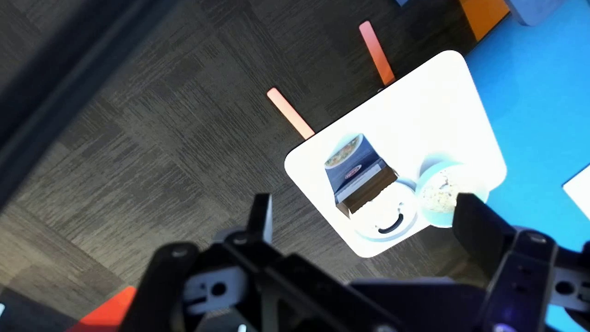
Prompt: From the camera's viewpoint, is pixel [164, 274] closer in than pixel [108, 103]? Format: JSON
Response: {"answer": true}

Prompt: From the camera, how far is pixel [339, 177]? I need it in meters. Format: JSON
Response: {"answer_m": 0.6}

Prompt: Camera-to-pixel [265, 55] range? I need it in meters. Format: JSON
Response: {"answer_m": 1.2}

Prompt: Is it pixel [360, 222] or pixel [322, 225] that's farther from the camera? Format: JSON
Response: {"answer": "pixel [322, 225]"}

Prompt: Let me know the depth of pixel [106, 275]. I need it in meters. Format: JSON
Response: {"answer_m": 1.5}

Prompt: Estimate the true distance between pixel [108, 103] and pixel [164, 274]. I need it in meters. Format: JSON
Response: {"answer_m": 1.3}

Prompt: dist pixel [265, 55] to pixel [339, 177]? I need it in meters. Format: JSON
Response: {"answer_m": 0.7}

